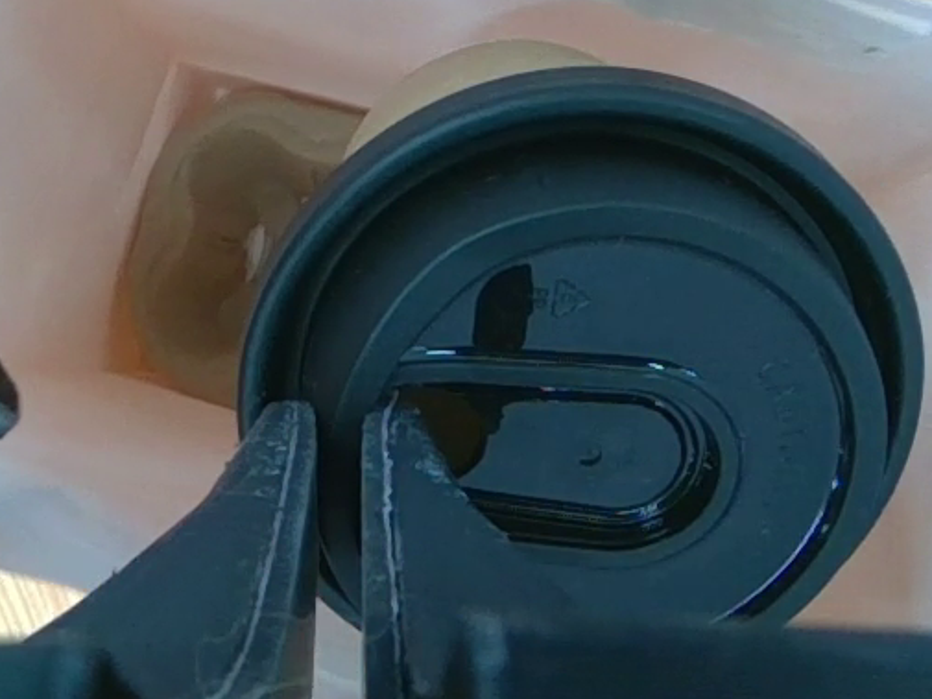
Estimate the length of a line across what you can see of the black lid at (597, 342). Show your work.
Real size ≈ 8.3 cm
Edge pixels: (248, 342), (920, 342)
Apparent size = 920 - 248 = 672 px
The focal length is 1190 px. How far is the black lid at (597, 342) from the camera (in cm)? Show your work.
Depth = focal length × real size / apparent size = 1190 × 8.3 / 672 = 14.7 cm
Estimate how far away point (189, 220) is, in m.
0.419
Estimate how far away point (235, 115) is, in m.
0.415
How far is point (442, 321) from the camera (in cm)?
14.2
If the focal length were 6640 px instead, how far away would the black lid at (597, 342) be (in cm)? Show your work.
Depth = focal length × real size / apparent size = 6640 × 8.3 / 672 = 82.0 cm
